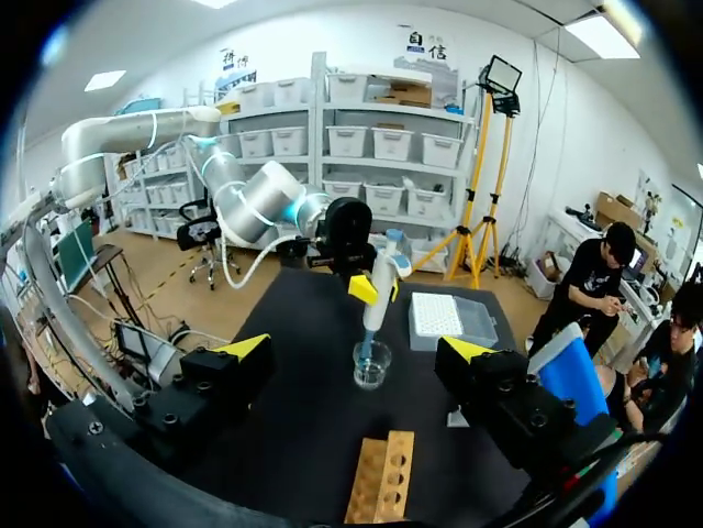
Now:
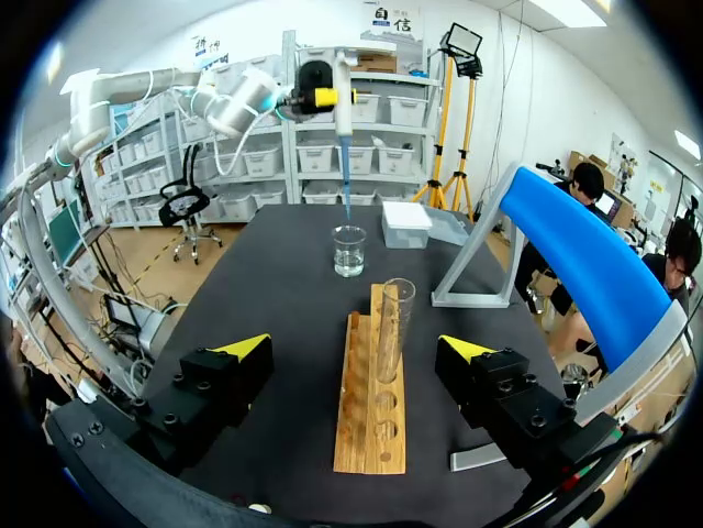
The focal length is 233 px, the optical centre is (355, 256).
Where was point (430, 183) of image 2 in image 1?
[458, 229]
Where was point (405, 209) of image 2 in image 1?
[435, 303]
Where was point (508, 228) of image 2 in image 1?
[532, 273]
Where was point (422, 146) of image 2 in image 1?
[452, 188]
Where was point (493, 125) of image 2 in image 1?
[526, 166]
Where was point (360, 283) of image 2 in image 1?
[379, 398]
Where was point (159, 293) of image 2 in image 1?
[172, 315]
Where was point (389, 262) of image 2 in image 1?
[411, 371]
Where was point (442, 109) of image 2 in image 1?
[477, 150]
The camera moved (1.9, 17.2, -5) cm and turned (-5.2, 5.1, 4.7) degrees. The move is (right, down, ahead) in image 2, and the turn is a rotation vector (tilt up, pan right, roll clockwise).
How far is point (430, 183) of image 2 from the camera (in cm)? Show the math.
Same point in image 1: (458, 229)
Lens distortion: too large to triangulate
Depth by eye ≈ 169.4 cm
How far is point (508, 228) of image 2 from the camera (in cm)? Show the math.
Same point in image 1: (532, 273)
Lens distortion: too large to triangulate
Depth by eye ≈ 208.9 cm
